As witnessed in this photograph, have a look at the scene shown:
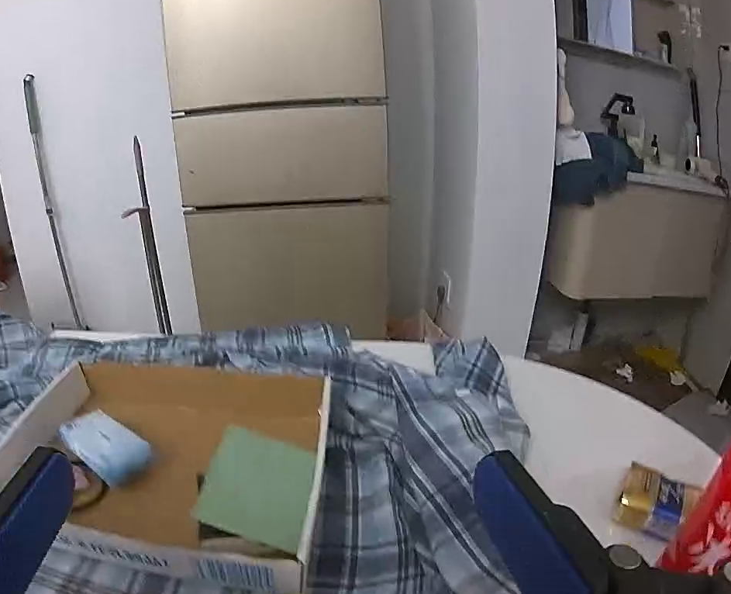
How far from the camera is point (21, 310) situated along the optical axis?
2.042m

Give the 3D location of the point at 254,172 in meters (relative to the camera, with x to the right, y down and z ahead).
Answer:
(-0.264, -0.308, 1.120)

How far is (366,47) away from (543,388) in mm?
893

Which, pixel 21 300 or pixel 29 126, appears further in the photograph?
pixel 21 300

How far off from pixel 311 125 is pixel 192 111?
291mm

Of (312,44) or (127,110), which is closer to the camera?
(312,44)

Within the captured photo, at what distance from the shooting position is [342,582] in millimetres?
255

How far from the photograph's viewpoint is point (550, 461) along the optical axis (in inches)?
14.17

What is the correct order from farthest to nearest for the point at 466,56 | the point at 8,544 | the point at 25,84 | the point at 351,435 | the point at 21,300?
1. the point at 21,300
2. the point at 25,84
3. the point at 466,56
4. the point at 351,435
5. the point at 8,544

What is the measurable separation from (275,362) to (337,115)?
2.603 ft

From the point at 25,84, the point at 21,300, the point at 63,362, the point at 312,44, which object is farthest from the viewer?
the point at 21,300

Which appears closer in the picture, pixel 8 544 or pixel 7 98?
pixel 8 544

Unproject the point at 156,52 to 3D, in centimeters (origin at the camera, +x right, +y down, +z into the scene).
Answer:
(-67.8, -85.9, 137.1)

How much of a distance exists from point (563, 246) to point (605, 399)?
3.522ft

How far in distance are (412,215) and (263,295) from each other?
0.733 metres

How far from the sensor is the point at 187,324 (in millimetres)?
1807

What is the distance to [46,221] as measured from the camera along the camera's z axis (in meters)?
1.561

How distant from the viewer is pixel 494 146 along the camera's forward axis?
4.032ft

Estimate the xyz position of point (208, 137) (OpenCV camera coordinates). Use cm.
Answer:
(-36.8, -39.3, 107.0)

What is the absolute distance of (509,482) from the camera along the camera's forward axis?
0.092 meters

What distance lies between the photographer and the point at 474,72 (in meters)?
1.168

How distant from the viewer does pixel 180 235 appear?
1.657 metres

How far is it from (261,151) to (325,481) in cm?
93.6
